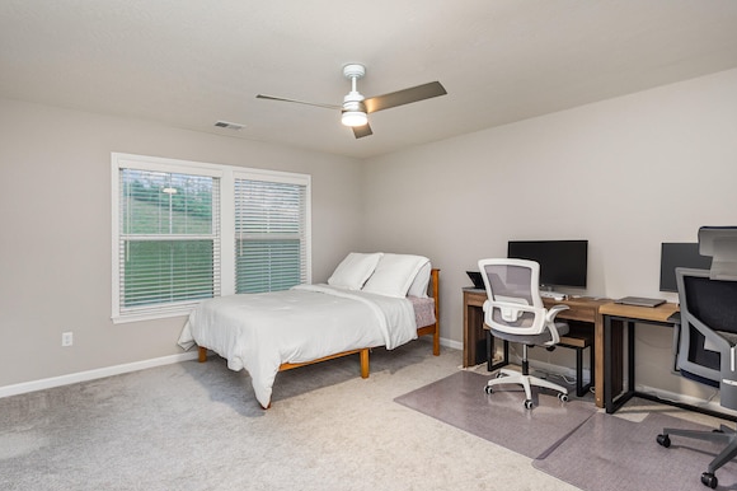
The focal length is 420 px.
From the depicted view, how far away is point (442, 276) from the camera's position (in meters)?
5.01

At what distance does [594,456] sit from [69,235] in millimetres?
4330

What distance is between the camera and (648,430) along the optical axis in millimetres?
2809

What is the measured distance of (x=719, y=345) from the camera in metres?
2.24

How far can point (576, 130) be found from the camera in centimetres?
381

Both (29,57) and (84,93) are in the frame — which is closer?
(29,57)

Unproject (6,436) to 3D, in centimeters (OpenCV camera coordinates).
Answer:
(-232, 123, 264)

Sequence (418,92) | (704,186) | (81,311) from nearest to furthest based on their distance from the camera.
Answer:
(418,92), (704,186), (81,311)

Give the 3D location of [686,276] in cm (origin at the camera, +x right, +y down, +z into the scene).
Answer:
(175, 17, 237)

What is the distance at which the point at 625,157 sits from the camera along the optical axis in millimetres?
3514

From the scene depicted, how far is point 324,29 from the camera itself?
2.32m

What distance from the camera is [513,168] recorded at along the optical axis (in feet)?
14.1

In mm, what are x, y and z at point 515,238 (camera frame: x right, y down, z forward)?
(1475, -72, 4287)

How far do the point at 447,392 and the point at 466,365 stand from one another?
0.70m

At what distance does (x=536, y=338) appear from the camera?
3188mm

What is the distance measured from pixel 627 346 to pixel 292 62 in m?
3.36

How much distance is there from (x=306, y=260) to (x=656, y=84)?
3.92m

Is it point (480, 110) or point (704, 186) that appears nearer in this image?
point (704, 186)

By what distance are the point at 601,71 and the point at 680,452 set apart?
2.47 metres

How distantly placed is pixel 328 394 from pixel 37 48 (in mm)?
3096

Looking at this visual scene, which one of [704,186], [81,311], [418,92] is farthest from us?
[81,311]

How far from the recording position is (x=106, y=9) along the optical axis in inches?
81.6

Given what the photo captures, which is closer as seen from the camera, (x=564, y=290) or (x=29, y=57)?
(x=29, y=57)
